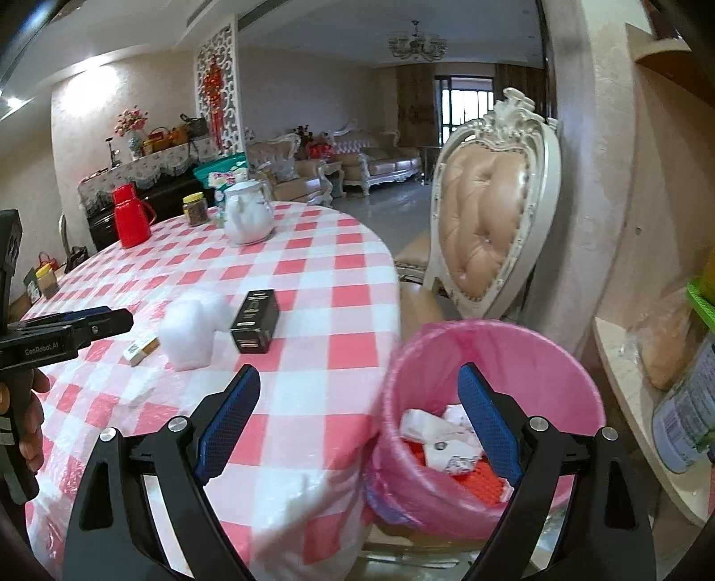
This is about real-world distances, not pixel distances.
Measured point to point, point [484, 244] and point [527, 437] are 0.54m apart.
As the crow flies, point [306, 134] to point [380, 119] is 2.35m.
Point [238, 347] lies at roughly 0.31m from the camera.
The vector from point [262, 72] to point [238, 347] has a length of 4.06m.
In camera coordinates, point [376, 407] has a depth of 0.25m.
